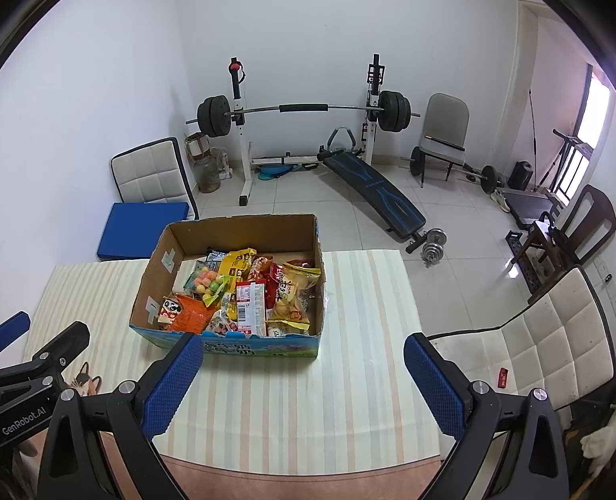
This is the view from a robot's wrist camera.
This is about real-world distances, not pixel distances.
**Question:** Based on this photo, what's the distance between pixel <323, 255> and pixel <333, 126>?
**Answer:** It comes to 165.0 centimetres.

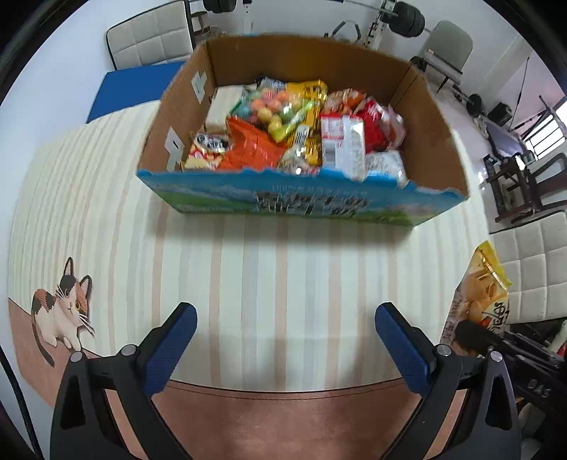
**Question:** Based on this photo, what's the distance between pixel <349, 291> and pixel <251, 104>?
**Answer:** It comes to 25.4 centimetres.

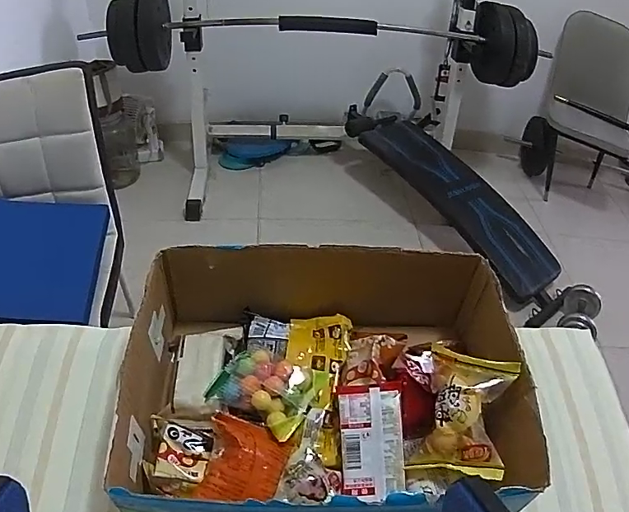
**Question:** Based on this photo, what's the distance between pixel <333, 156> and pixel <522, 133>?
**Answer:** It comes to 94.1 centimetres.

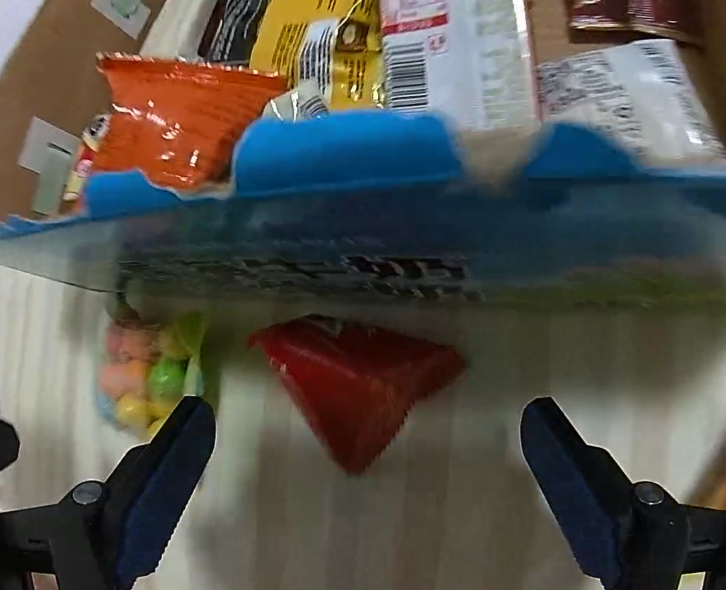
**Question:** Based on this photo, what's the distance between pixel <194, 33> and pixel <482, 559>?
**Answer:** It comes to 25.8 centimetres.

